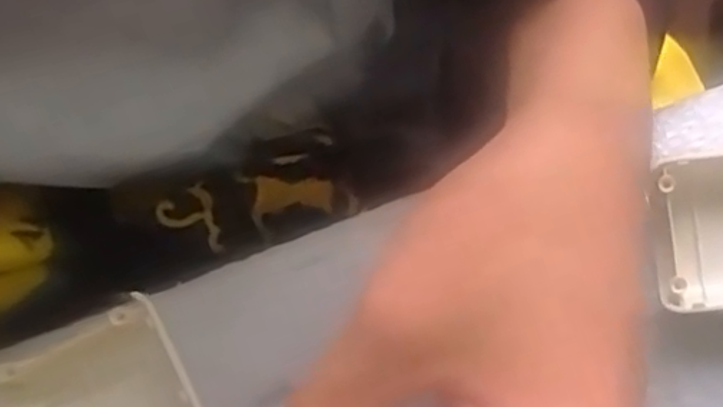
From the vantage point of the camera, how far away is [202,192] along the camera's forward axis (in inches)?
13.90

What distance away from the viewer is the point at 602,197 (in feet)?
0.57

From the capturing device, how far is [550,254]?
16.5 cm

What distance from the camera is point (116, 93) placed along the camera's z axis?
31.5 cm

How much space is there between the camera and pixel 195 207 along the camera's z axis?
0.35 meters

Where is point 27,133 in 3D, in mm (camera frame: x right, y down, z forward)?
(-108, -21, 309)

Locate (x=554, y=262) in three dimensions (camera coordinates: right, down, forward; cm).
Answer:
(4.0, 1.2, 16.4)

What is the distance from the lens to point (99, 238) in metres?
0.35

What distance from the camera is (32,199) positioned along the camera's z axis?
358 millimetres

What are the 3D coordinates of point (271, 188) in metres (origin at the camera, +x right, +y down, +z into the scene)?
(-0.034, -0.005, 0.346)

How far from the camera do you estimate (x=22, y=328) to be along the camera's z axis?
0.35 metres

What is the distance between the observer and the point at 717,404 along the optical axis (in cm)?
19.7

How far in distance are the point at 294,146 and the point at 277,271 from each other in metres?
0.13
